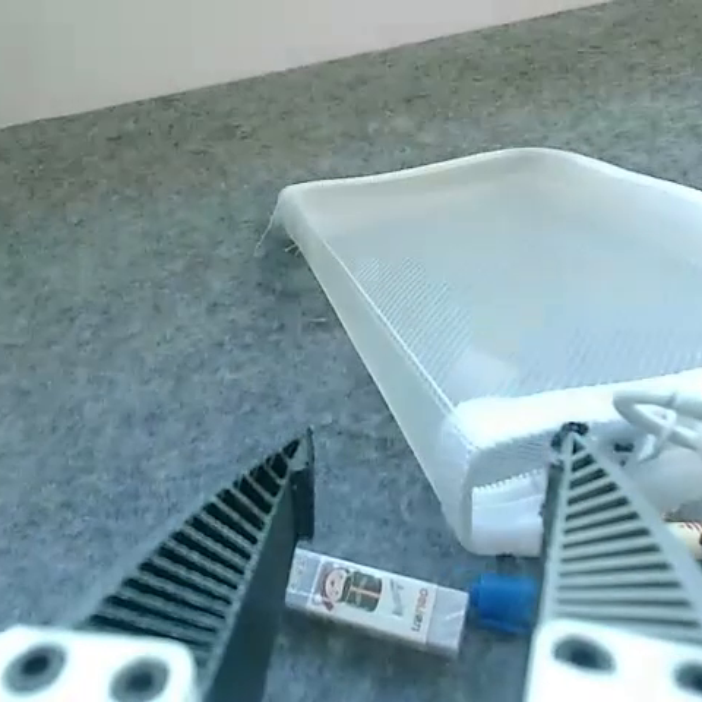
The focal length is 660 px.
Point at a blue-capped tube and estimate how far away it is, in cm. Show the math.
Pixel: (503, 603)
Edge pixels: (500, 628), (505, 575)
Apparent span = sqrt((505 - 500)**2 + (628 - 575)**2) = 53 px
True span ~ 1.5 cm
Depth = focal length * true span / apparent span = 660 * 1.5 / 53 = 18.7 cm
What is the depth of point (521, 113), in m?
0.366
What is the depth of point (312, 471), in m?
0.128
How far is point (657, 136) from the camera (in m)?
0.339
